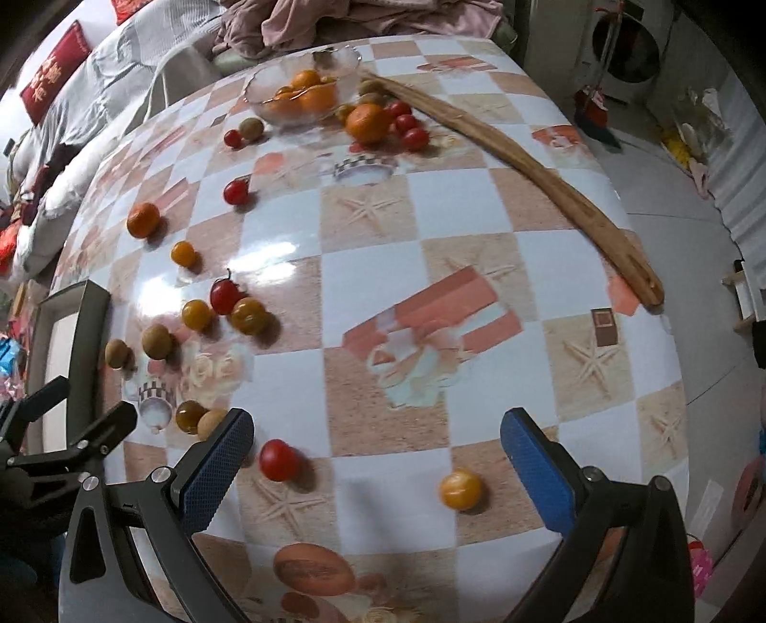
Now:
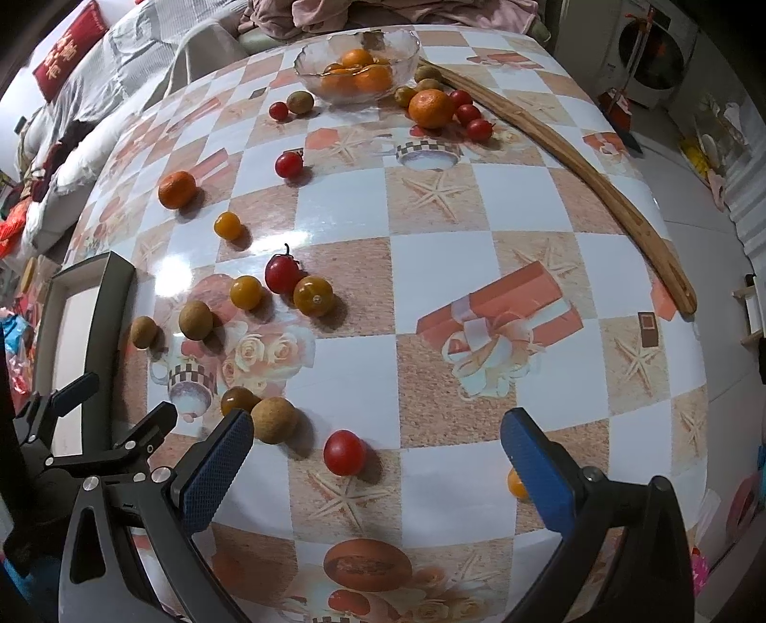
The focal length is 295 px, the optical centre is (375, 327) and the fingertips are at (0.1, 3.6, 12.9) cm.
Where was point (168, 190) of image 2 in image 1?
[135, 222]
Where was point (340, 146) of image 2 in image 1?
[284, 170]
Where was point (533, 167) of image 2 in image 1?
[473, 170]
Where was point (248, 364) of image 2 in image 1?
[200, 380]
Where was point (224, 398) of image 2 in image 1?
[178, 411]
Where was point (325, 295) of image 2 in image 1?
[258, 315]
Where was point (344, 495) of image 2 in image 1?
[285, 501]
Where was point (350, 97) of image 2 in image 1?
[294, 119]
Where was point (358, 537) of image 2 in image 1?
[300, 541]
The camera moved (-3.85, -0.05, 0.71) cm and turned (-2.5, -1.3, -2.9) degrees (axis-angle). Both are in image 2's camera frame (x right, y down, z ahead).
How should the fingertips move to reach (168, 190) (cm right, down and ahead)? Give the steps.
Match in image 1: (135, 222)
Lens distortion: too large to triangulate
Estimated depth ≈ 19.7 cm
Right of the camera ≈ -18.8 cm
Down from the camera ≈ -12.3 cm
From the fingertips = (right, down, depth) − fingertips = (-18.8, -12.3, 19.7) − (0.1, 3.6, 12.9) = (-18.9, -15.9, 6.8) cm
Would the fingertips close on that exact spot? no
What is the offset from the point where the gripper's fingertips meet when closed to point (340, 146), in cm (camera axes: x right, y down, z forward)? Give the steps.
Match in image 1: (284, 170)
Lens distortion: too large to triangulate
Estimated depth ≈ 21.1 cm
Right of the camera ≈ -3.0 cm
Down from the camera ≈ -15.0 cm
From the fingertips = (right, down, depth) − fingertips = (-3.0, -15.0, 21.1) − (0.1, 3.6, 12.9) = (-3.1, -18.6, 8.2) cm
Would the fingertips close on that exact spot? no
